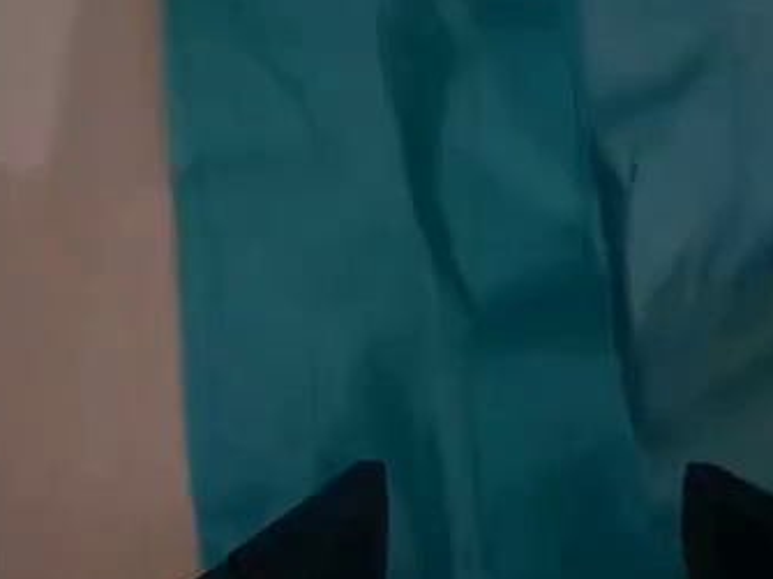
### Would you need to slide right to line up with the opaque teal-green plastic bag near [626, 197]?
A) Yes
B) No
A

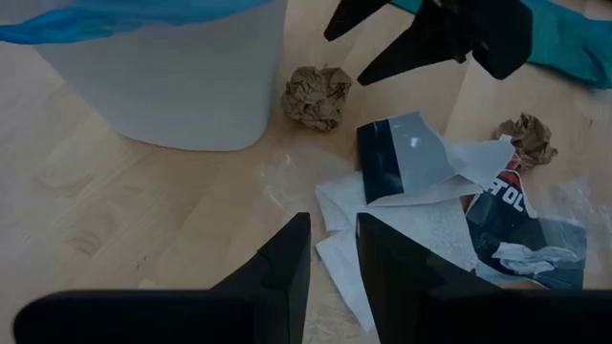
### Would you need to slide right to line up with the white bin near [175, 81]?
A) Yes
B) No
B

